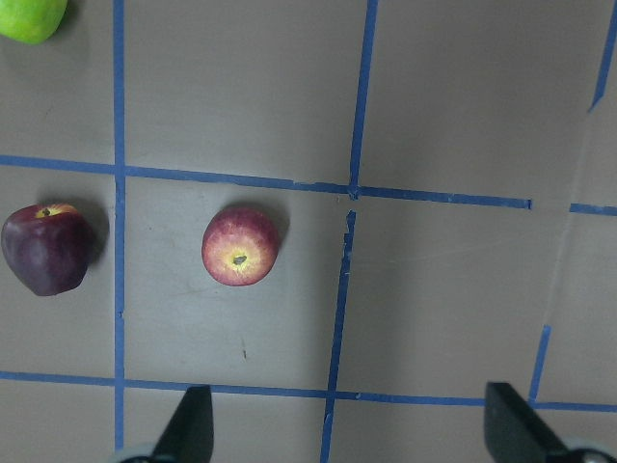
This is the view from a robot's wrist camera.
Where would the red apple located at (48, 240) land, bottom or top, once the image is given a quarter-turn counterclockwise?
bottom

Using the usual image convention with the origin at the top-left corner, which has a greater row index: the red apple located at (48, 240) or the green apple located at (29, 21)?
the red apple

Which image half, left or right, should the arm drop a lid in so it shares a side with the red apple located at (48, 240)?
left

